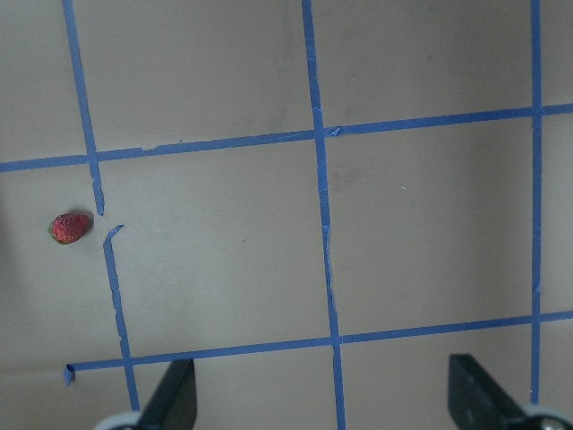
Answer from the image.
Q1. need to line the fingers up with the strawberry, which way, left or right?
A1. left

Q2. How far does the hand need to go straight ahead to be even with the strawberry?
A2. roughly 0.27 m

